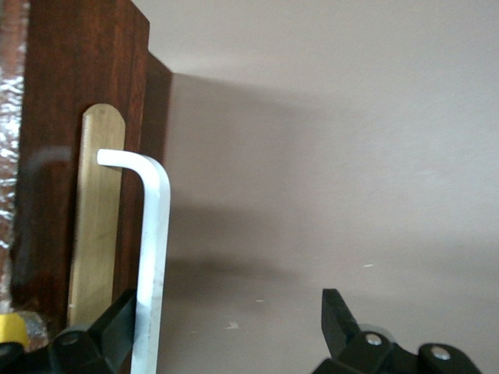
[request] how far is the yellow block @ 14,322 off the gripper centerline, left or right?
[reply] Left 0.083 m
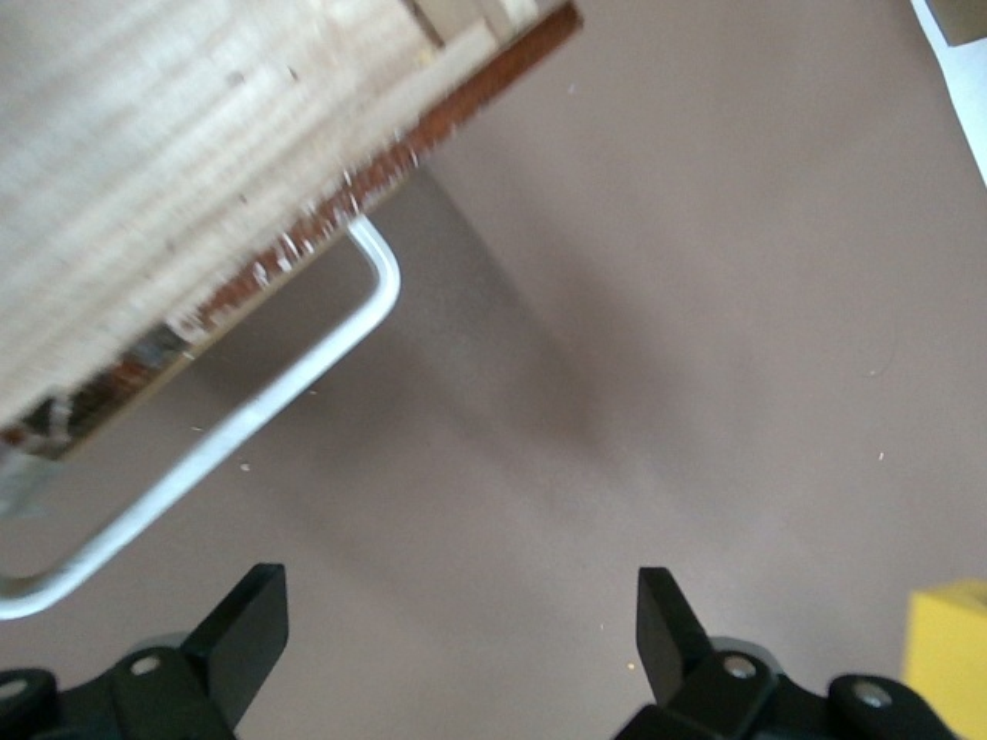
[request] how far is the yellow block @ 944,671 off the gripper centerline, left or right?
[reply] Right 0.172 m
